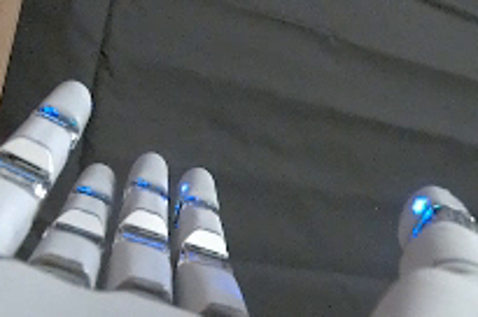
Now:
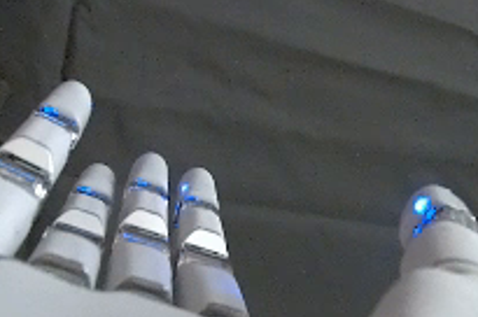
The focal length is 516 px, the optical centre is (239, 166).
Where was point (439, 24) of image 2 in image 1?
[457, 79]
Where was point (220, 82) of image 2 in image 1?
[239, 142]
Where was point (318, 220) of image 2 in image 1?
[339, 278]
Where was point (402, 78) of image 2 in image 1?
[421, 133]
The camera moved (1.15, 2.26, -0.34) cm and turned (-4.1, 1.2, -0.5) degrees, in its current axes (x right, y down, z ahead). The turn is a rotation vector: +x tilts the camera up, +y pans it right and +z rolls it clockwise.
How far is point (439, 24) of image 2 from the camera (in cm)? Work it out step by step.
In image 1: (457, 79)
Lens distortion: small, but non-square pixels can throw off triangulation
Depth: about 74.1 cm
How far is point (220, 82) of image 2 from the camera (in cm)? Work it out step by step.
In image 1: (239, 142)
Lens distortion: small, but non-square pixels can throw off triangulation
Depth: about 65.0 cm
